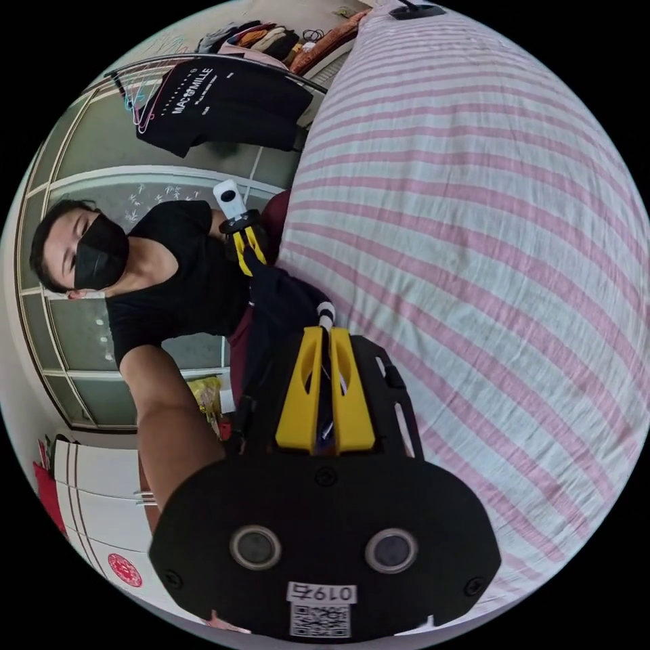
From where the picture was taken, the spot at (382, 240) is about one hundred seventy-five millimetres away.
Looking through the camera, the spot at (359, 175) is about one hundred ninety-two millimetres away.
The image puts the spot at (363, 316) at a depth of one hundred ninety-nine millimetres.
